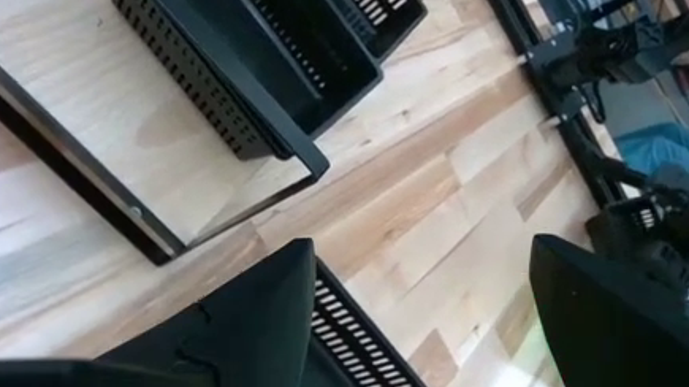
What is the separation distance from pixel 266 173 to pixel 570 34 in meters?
0.648

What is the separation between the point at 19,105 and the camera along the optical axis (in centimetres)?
29.7

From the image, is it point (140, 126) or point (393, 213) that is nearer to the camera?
point (140, 126)

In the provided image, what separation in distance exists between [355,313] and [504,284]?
269 mm

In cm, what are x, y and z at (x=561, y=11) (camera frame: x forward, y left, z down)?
(244.3, -107.6, -89.9)

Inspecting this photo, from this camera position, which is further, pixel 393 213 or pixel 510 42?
pixel 510 42

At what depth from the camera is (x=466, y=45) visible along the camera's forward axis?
67.8 cm

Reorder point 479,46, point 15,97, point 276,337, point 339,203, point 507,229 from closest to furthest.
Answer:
point 276,337 → point 15,97 → point 339,203 → point 507,229 → point 479,46

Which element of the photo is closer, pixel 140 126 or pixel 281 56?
pixel 140 126

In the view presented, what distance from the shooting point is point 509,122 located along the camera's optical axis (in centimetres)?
68.7

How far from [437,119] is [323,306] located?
0.967 feet

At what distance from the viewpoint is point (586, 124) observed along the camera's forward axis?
805 millimetres

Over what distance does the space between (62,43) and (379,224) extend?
28.6 cm

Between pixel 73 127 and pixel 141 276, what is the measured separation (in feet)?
0.327

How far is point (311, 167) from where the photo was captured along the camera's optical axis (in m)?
0.210

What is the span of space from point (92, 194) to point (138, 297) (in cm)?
6.9

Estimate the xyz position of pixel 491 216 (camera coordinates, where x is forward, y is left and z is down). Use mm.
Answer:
(595, -173, 27)

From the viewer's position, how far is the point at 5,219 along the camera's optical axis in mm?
292

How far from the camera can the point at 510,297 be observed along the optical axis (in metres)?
0.569

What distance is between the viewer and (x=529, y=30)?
0.782 meters

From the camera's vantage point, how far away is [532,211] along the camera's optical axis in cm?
65.6

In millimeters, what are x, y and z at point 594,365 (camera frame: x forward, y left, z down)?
(79, -39, 27)

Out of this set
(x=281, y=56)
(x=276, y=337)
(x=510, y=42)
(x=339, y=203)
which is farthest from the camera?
(x=510, y=42)
